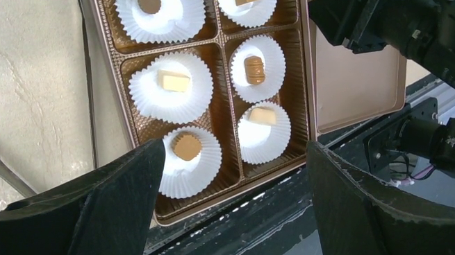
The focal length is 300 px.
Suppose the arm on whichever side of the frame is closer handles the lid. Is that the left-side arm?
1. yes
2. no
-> 2. no
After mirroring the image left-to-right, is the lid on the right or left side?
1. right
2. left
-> 2. left
